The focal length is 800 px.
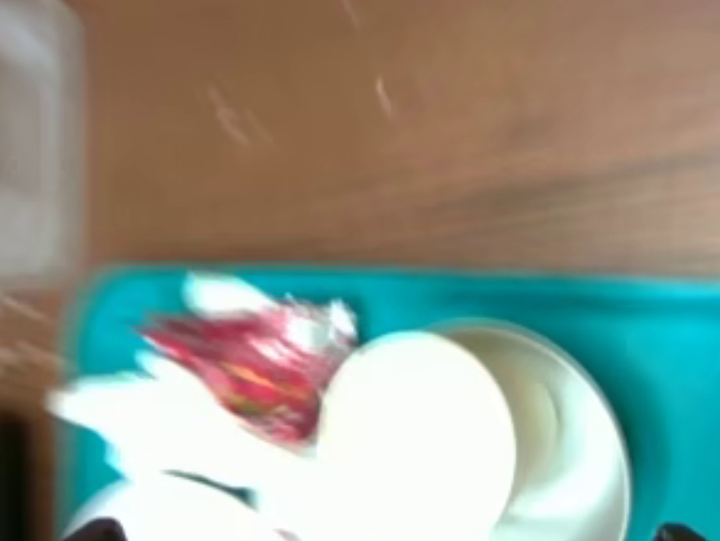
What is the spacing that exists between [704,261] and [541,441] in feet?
0.33

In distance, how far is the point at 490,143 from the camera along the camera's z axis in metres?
0.35

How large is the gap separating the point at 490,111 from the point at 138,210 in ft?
0.69

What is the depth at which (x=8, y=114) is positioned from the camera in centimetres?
50.4

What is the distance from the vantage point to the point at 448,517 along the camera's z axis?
265 millimetres

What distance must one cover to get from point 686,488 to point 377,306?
155 millimetres

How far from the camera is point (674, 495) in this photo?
31.3 centimetres

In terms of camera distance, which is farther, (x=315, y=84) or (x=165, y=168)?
(x=165, y=168)

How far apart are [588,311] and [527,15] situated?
13.1 cm

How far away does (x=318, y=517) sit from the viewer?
1.235ft

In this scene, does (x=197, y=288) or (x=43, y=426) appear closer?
(x=197, y=288)

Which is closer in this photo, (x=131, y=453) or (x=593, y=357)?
(x=593, y=357)

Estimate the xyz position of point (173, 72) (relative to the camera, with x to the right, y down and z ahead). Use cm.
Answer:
(-10.2, -10.9, 44.2)

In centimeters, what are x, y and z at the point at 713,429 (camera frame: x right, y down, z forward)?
(13.9, 6.2, 30.6)

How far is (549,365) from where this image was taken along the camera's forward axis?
0.30 meters

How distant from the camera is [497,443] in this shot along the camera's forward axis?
254 mm

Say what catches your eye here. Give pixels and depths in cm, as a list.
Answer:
- white cup (416, 446): 27.0 cm
- small bowl (571, 495): 32.4 cm

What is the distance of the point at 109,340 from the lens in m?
0.46
